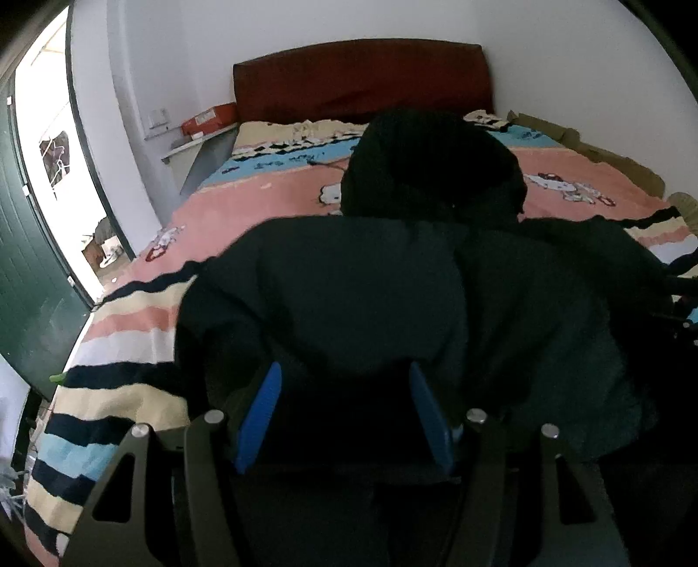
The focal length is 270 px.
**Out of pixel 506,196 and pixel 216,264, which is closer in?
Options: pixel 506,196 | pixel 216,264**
pixel 216,264

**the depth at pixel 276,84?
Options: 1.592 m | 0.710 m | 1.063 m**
1.063 m

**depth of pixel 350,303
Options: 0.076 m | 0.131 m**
0.131 m

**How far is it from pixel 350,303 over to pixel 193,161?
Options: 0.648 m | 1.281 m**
1.281 m

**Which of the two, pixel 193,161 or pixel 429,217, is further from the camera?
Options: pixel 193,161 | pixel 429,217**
pixel 193,161

